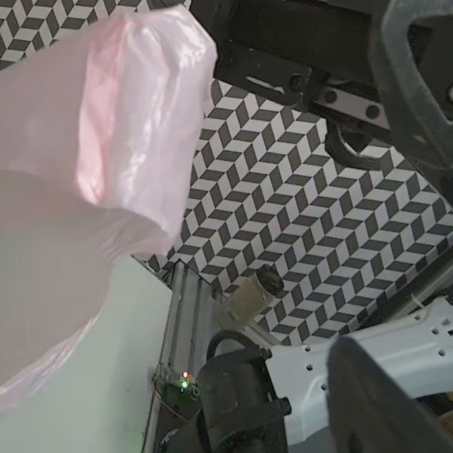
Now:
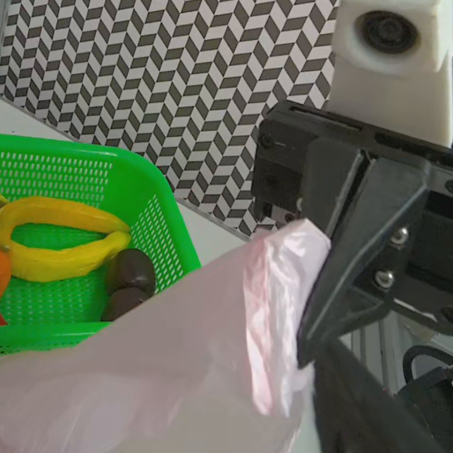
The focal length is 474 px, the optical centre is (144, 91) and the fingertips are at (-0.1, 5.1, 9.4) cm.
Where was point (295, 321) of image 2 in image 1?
[154, 112]
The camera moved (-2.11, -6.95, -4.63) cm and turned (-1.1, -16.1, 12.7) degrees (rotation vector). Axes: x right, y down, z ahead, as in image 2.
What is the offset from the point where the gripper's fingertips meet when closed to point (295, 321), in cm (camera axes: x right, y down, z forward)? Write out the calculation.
Same point in image 1: (154, 112)
Lens distortion: small
Without the rotation = (154, 112) rotated by (1.1, 16.1, -12.7) degrees = (294, 86)
Disparity in y = 86 - 321 = -235 px
Pixels from centre = 86 - 91 = -5 px
Depth = (focal length · move down - pixels from centre · move ahead) / disparity = (474 · (-6.95) - (-5) · (-4.63)) / (-235) = (-3294.3 - 23.15) / (-235) = -3317.45 / (-235) = 14.1 cm
Right of the camera ≈ 4.4 cm
Down from the camera ≈ 6.3 cm
From the fingertips = (right, down, depth) - fingertips = (4.4, 6.3, 14.1) - (-0.1, 5.1, 9.4) = (4.5, 1.2, 4.7) cm
Between the fingers? no
